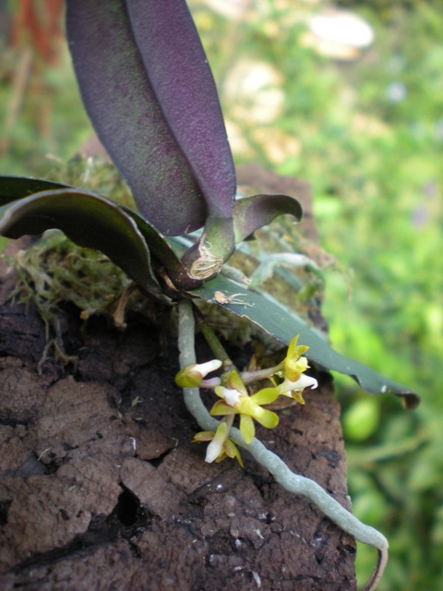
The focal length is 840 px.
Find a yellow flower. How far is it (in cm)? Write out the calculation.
Pixel: (245, 405)
Edge pixels: (216, 387), (277, 424)
Apparent size = sqrt((277 - 216)^2 + (424 - 387)^2) = 71 px
Actual size ≈ 1.3 cm
Distance from the camera = focal length * actual size / apparent size = 840 * 1.3 / 71 = 15.4 cm
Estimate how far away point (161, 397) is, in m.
0.179
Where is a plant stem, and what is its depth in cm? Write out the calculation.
Pixel: (216, 345)
Edge pixels: (191, 309), (230, 368)
Apparent size = sqrt((230 - 191)^2 + (368 - 309)^2) = 71 px
Actual size ≈ 1.5 cm
Distance from the camera = focal length * actual size / apparent size = 840 * 1.5 / 71 = 17.7 cm
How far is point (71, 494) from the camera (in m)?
0.156
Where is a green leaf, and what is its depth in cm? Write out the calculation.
Pixel: (294, 326)
Edge pixels: (208, 282), (416, 404)
Apparent size = sqrt((416 - 208)^2 + (404 - 282)^2) = 241 px
Actual size ≈ 5.0 cm
Distance from the camera = focal length * actual size / apparent size = 840 * 5.0 / 241 = 17.4 cm
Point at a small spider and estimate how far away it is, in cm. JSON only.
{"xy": [229, 298], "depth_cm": 16.8}
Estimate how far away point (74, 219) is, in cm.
15.7
